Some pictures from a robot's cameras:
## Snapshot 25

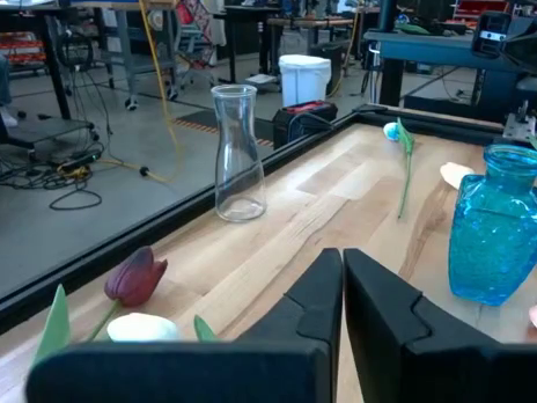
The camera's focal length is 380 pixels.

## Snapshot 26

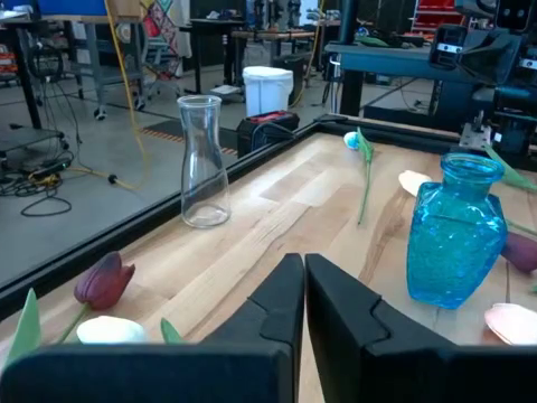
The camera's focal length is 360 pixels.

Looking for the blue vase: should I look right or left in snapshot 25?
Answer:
right
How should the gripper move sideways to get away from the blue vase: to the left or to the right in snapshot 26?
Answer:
left
